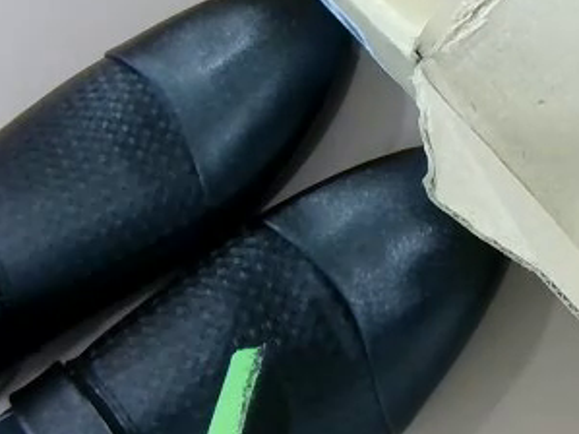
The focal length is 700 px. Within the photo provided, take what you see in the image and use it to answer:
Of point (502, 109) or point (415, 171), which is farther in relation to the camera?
point (415, 171)

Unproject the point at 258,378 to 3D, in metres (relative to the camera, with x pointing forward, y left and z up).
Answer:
(0.126, 0.006, -0.030)

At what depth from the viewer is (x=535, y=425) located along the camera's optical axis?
0.225 metres

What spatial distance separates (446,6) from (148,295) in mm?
146

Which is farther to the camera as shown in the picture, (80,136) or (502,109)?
(80,136)

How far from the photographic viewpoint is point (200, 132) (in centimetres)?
22.8

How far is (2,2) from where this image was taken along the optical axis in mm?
306

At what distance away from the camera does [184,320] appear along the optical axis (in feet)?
0.699

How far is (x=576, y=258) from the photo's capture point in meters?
0.140

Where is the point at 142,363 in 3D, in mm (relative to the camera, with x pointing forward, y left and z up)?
(207, 45, -44)

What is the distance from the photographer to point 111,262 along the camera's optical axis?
225 mm

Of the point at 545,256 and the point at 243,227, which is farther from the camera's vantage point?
the point at 243,227

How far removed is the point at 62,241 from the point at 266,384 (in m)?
0.114

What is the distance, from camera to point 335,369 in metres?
0.211

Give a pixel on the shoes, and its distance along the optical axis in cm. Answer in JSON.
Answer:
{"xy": [144, 183], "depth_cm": 22.5}

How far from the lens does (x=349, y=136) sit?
0.248 metres

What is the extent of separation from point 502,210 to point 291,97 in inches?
4.84

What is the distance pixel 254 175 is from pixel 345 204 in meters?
0.034
